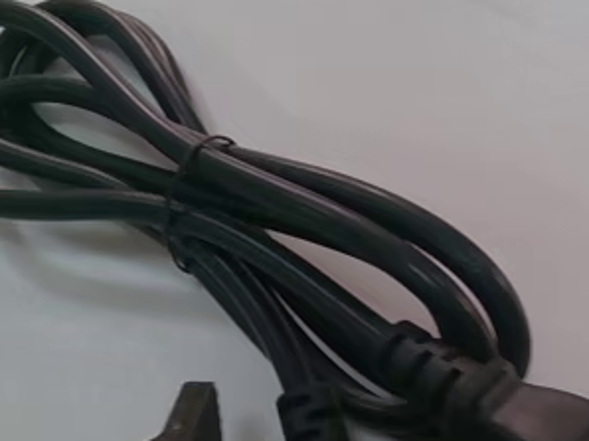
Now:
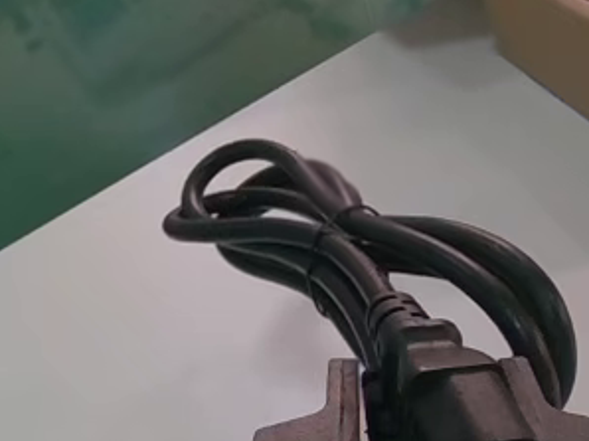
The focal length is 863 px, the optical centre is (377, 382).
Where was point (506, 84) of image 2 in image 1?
out of view
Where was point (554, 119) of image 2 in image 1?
out of view
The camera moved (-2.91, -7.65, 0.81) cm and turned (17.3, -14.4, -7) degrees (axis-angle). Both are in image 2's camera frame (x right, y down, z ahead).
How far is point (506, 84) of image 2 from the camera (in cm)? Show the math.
Same point in image 1: out of view, so can't triangulate
Estimated depth ≈ 38.8 cm
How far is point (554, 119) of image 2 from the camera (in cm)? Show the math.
Same point in image 1: out of view, so can't triangulate
Estimated depth ≈ 36.1 cm
